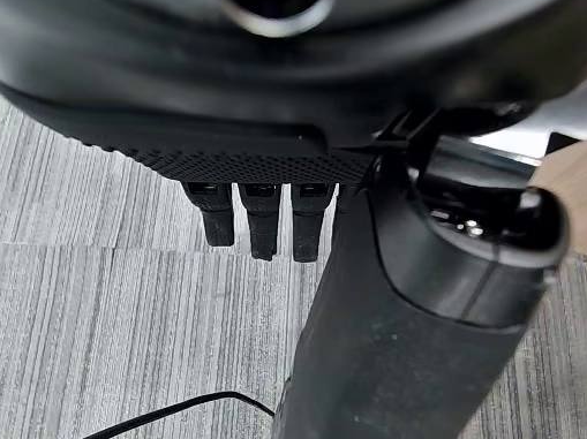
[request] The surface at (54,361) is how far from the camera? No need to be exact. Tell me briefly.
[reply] Close to 55 centimetres.
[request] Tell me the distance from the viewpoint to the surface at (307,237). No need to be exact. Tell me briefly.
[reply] Depth: 16 centimetres.
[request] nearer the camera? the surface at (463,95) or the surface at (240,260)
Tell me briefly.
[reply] Pretty sure it's the surface at (463,95).
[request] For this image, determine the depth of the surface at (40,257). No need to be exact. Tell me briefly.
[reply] Roughly 60 centimetres from the viewpoint.
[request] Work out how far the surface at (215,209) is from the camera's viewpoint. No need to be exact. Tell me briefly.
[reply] Estimated at 15 centimetres.
